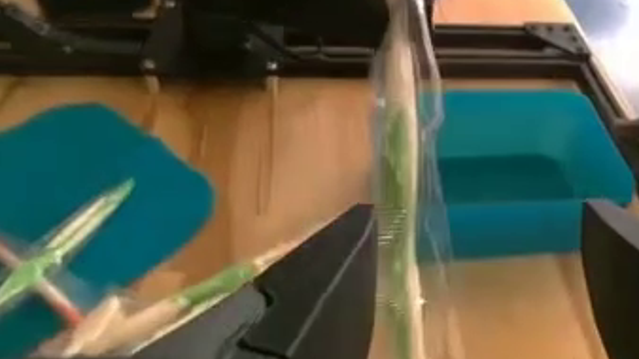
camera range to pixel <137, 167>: 20.2 in.
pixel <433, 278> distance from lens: 17.1 in.
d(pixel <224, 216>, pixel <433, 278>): 6.4 in.
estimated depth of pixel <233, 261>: 17.8 in.
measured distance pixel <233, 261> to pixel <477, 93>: 8.9 in.
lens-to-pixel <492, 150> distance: 20.7 in.
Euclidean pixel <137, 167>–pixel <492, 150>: 11.5 in.
